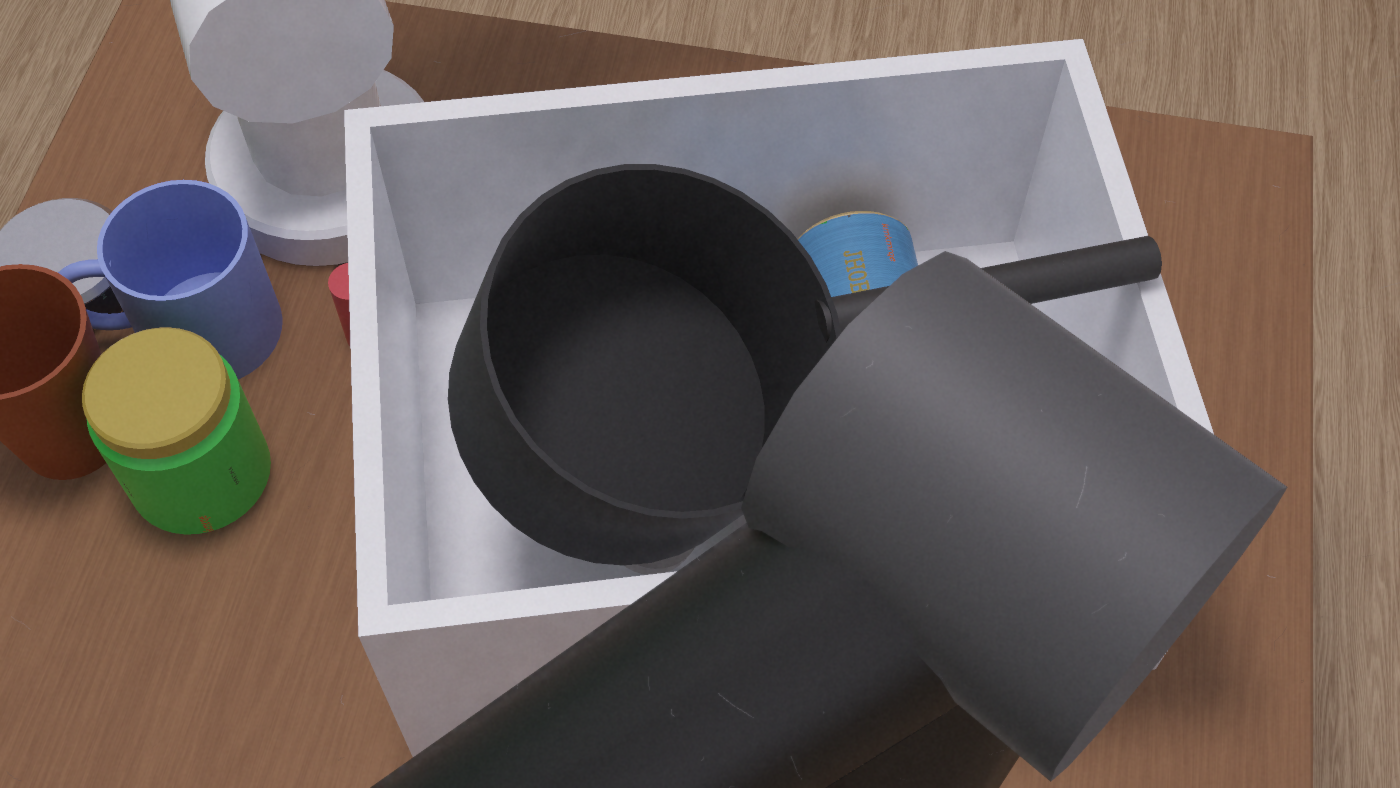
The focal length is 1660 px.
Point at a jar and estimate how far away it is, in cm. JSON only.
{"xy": [176, 430], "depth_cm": 85.3}
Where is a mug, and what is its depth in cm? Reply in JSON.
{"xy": [183, 258], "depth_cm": 100.3}
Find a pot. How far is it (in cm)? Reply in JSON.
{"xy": [661, 355], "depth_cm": 83.8}
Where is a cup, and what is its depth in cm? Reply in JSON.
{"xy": [30, 355], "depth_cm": 94.5}
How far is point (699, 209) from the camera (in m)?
0.796
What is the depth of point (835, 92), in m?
0.894
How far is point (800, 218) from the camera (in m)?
0.988
